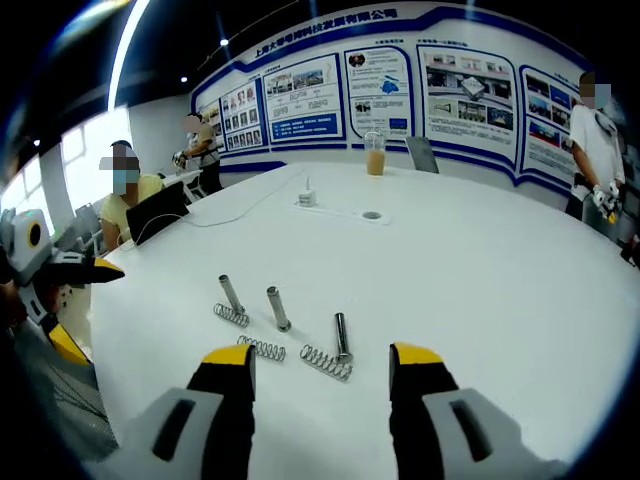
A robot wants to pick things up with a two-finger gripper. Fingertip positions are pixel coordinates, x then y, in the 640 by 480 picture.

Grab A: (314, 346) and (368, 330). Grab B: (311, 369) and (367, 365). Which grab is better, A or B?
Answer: A

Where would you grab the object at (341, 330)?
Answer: [[327, 341], [357, 336]]

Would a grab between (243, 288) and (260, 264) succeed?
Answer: No

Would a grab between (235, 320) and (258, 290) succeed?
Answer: No

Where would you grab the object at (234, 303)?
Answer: [[218, 311], [241, 283]]

